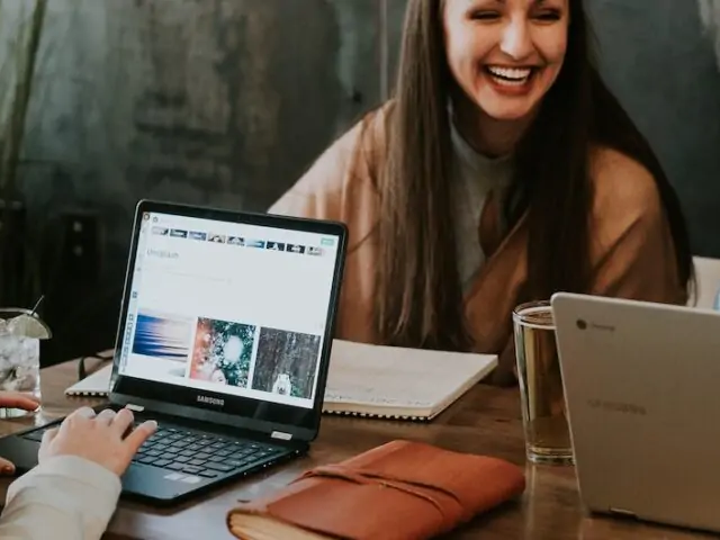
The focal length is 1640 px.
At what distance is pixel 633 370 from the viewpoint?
1416mm

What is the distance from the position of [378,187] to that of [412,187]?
0.10 meters

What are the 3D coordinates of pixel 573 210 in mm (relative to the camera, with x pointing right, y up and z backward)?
(307, 85, -2358)

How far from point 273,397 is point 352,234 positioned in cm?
77

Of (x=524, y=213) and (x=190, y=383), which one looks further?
(x=524, y=213)

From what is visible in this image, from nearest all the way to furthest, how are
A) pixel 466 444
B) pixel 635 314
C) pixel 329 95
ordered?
pixel 635 314 < pixel 466 444 < pixel 329 95

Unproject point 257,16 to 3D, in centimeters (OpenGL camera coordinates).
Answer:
(-19, 48, -311)

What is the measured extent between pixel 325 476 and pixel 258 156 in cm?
170

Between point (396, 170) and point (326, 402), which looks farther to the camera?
point (396, 170)

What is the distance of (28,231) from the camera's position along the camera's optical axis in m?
3.59

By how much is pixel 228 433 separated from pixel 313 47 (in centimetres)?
140

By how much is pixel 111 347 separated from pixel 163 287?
179cm

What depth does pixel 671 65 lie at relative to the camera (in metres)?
2.54

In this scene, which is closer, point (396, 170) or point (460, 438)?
point (460, 438)

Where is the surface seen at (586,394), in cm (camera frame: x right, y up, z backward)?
(20, -11, -146)

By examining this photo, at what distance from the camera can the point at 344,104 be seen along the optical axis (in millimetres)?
3003

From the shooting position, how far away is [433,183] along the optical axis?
240 centimetres

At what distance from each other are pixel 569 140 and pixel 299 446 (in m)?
0.84

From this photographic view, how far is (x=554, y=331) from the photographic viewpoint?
1.63 meters

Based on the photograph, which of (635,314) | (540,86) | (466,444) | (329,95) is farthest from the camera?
(329,95)

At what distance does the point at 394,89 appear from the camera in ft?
8.89

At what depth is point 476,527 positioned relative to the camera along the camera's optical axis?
147cm

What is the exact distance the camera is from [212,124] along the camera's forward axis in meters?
3.24
